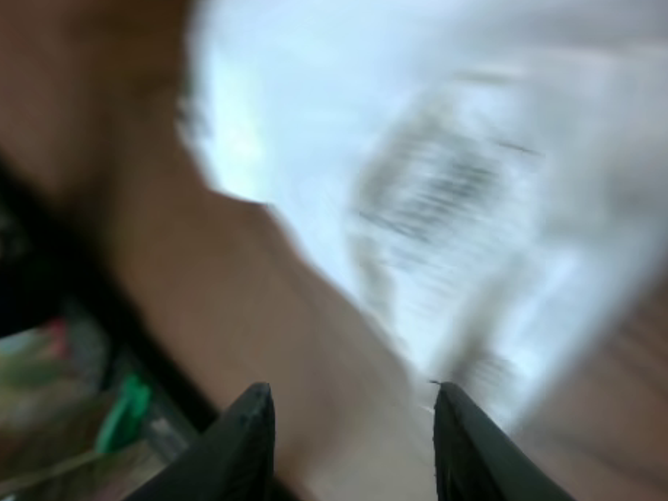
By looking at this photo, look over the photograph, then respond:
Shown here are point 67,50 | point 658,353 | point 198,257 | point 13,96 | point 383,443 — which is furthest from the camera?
point 13,96

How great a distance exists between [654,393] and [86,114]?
1.285 feet

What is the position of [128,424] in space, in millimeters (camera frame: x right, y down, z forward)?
(-154, 131, 362)

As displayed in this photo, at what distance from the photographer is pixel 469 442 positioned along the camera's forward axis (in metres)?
0.069

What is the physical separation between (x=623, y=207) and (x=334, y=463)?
20.9 cm

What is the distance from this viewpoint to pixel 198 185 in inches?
11.82

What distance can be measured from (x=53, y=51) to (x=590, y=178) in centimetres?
39.1

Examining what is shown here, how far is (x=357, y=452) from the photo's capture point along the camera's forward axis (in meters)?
0.266

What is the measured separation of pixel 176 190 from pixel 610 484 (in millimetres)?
285

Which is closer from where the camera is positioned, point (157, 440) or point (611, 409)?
point (611, 409)

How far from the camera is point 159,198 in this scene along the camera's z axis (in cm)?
32.8

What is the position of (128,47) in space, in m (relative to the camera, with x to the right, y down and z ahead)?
(-0.134, -0.133, 0.313)

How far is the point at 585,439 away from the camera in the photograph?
189mm

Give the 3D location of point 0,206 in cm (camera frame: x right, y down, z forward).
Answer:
(-29.6, -4.0, 43.0)

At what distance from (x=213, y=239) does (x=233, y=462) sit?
247 mm

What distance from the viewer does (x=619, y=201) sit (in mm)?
165

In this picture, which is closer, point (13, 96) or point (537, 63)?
point (537, 63)

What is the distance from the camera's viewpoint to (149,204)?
1.102 ft

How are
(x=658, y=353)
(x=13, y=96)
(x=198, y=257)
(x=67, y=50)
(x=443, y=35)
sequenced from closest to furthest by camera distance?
1. (x=658, y=353)
2. (x=443, y=35)
3. (x=198, y=257)
4. (x=67, y=50)
5. (x=13, y=96)

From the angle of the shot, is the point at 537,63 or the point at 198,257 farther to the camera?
the point at 198,257

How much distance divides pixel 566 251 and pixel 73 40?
14.31 inches

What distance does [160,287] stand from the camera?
348 mm

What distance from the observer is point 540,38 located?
169 millimetres
